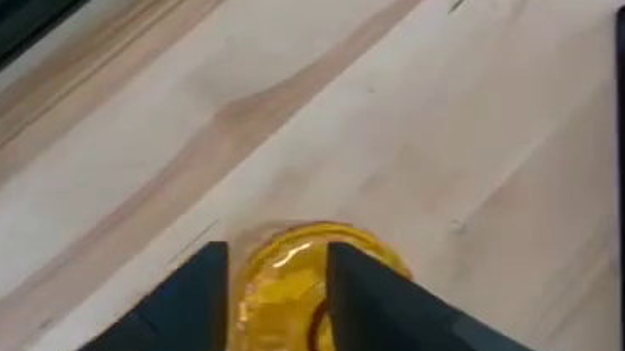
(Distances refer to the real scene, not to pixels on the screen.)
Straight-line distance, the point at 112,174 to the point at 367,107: 11.6 cm.
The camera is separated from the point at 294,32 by 24.5 cm.
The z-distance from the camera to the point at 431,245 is 25.5 cm.
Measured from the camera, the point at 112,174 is 21.9 cm away.
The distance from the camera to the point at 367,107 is 25.2 cm.
